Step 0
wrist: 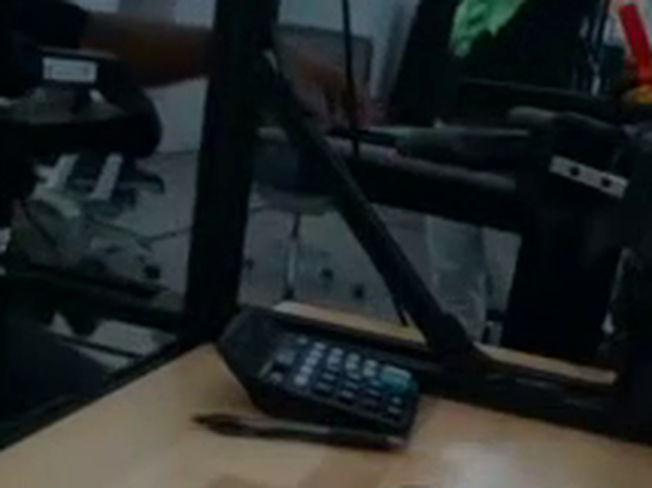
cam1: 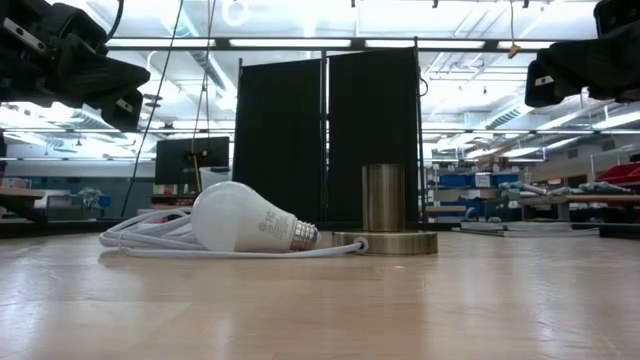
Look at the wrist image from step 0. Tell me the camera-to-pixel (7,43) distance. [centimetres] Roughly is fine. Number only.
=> 87
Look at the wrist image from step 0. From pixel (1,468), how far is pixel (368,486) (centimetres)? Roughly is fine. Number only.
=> 21
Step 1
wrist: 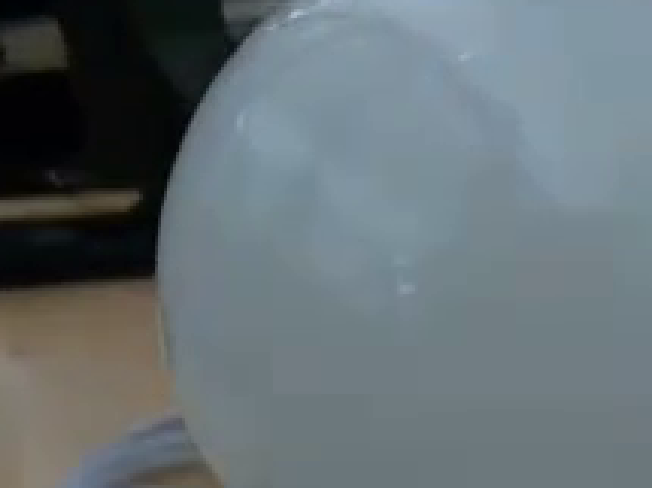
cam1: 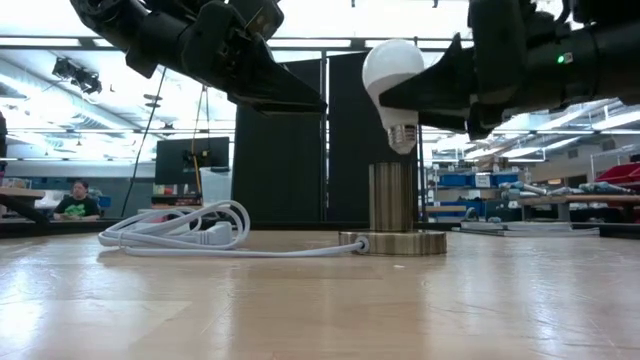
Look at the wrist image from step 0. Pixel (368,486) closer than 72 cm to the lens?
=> Yep
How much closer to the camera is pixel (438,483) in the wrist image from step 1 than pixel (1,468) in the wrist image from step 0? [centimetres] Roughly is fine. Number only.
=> 47
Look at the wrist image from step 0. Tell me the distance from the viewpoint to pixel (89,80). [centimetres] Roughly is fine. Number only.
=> 94
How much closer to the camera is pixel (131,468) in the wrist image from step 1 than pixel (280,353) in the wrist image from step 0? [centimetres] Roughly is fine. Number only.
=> 35
